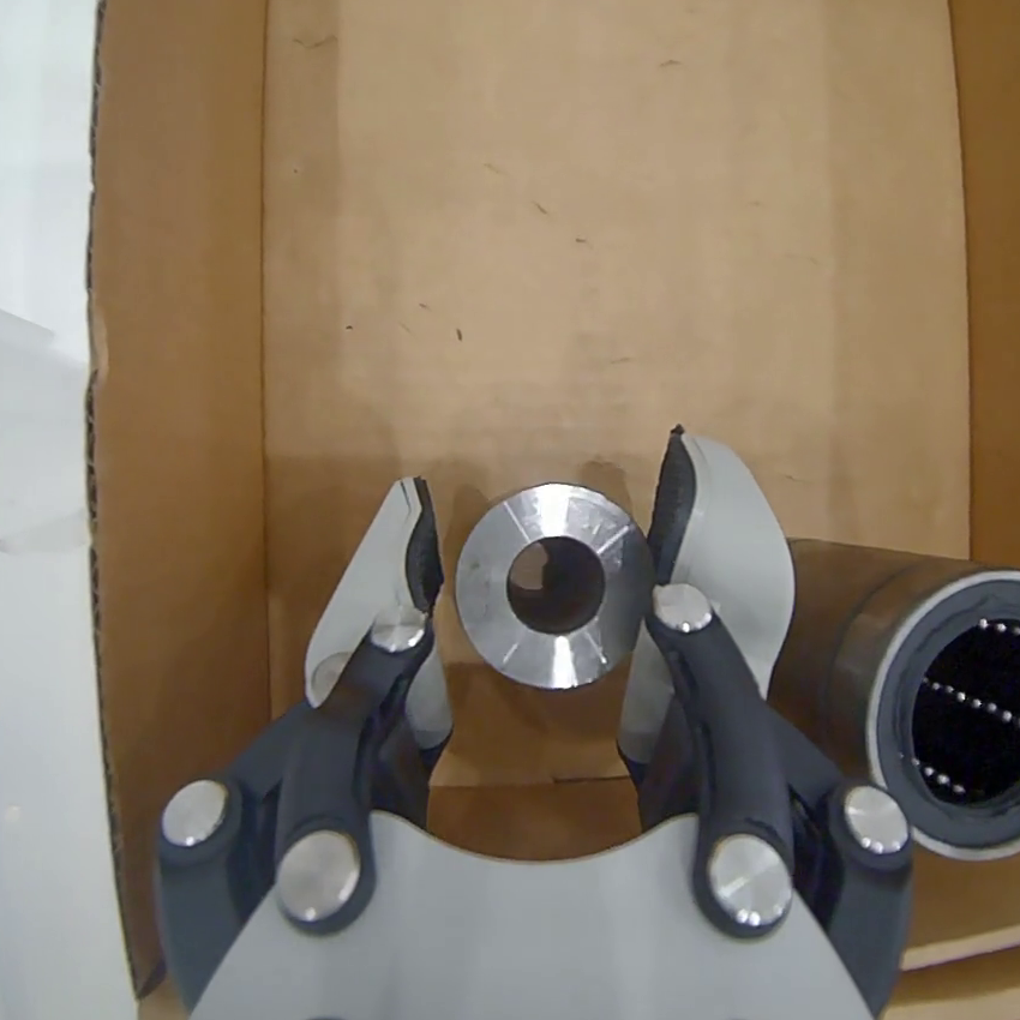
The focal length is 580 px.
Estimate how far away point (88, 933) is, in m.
0.145
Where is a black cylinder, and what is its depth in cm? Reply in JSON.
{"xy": [955, 683], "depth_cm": 10.2}
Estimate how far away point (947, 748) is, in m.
0.100
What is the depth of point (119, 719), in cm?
8.3
